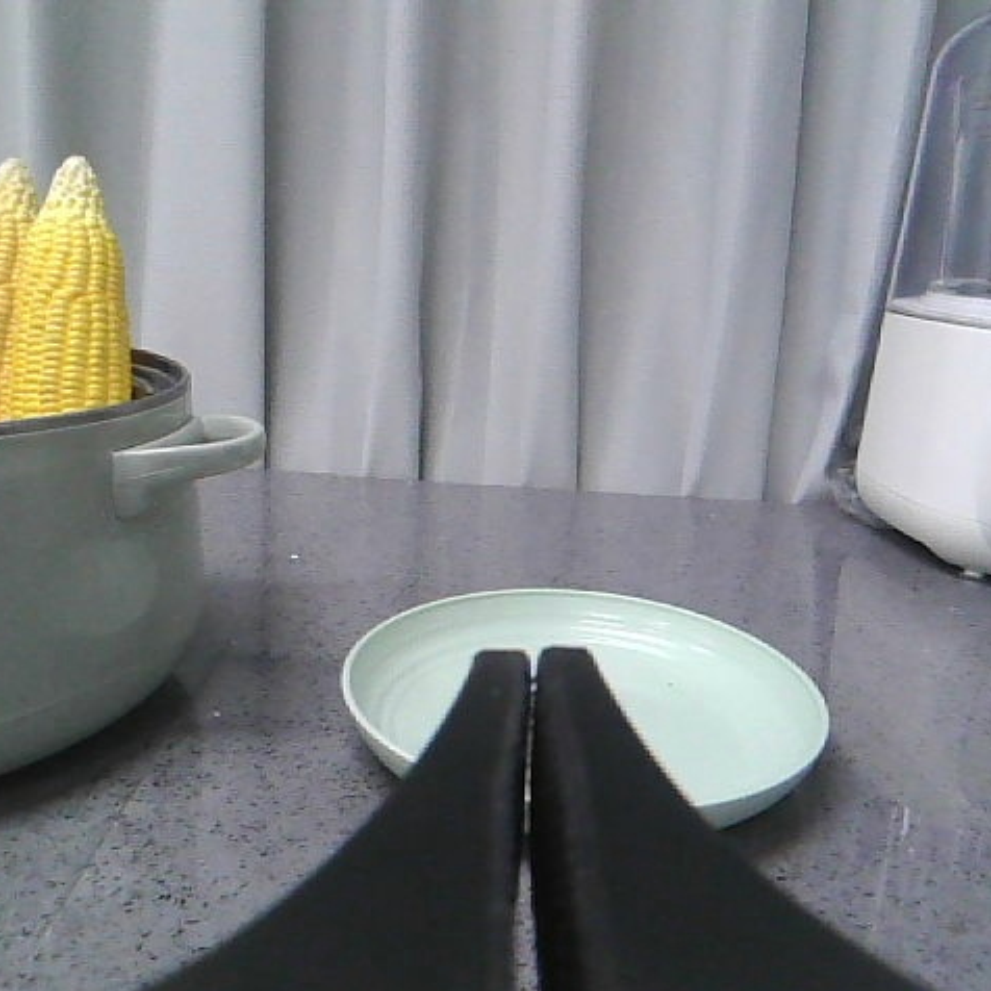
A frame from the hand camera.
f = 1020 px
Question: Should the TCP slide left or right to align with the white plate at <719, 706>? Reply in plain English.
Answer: Right!

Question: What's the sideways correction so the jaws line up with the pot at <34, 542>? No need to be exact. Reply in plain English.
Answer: That's 16 centimetres left.

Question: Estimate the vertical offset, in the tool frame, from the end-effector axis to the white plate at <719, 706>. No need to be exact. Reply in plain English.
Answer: Go 19 centimetres down.

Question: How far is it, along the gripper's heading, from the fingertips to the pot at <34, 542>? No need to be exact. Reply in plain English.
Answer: Still 21 centimetres.

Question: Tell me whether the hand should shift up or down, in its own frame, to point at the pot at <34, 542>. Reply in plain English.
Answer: Move down.

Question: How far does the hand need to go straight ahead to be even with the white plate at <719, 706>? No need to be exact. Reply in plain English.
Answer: About 28 centimetres, forward only.

